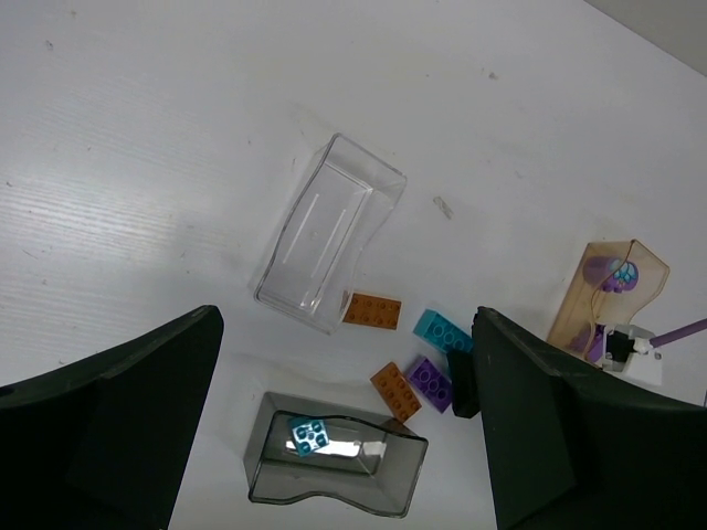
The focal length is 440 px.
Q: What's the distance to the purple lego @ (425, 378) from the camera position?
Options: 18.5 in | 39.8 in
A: 18.5 in
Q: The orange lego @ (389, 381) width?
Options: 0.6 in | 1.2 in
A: 1.2 in
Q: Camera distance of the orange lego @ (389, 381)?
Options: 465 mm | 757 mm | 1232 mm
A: 465 mm
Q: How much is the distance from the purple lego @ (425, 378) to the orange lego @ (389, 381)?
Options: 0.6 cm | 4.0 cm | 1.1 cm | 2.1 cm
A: 4.0 cm
